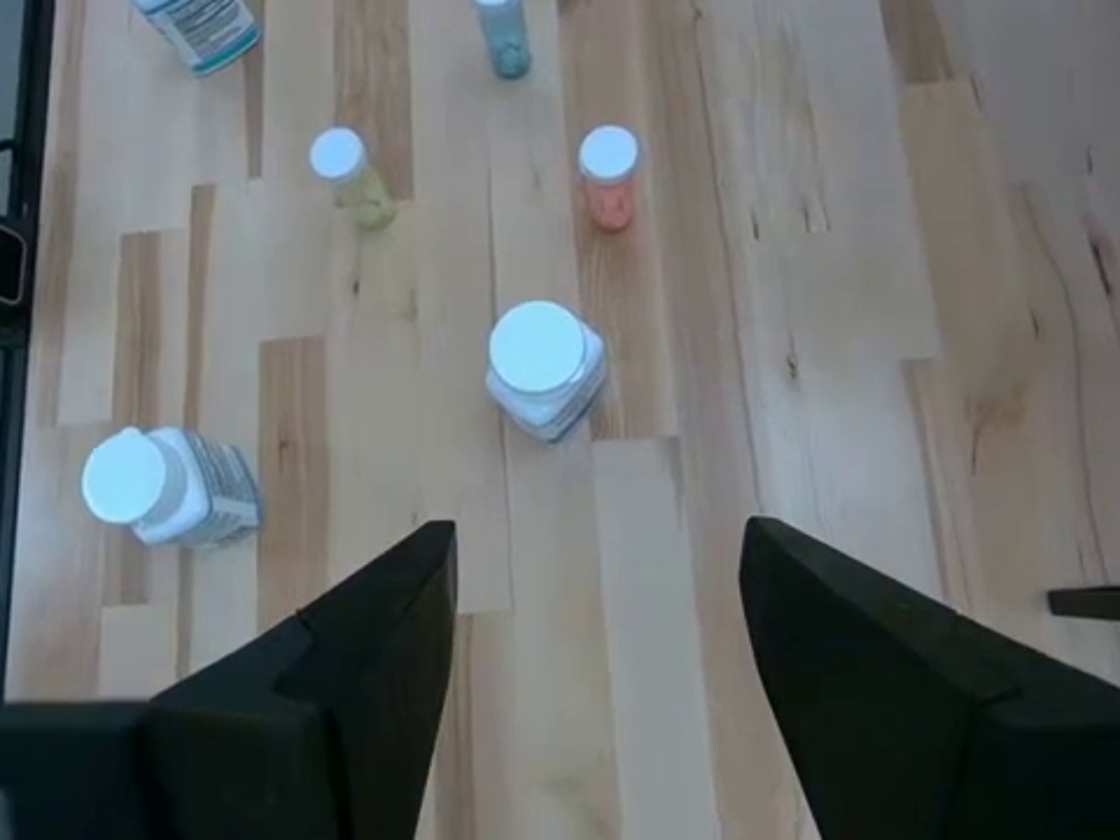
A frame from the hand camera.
<question>If paint floods the photo upward from the bottom, does the white cap at (x=535, y=334) stay clear of it longer than the small pale bottle at (x=339, y=152)?</question>
<answer>No.</answer>
<question>If the white cap at (x=535, y=334)'s image x-coordinate (increasing rightward) were mistakenly reported using the small pale bottle at (x=339, y=152)'s, would the value be too small or too large?</question>
<answer>Too small.</answer>
<question>A person facing the same way as the camera: which side of the small pale bottle at (x=339, y=152) is the white cap at (x=535, y=334) on for them, left or right?</question>
<answer>Right.</answer>
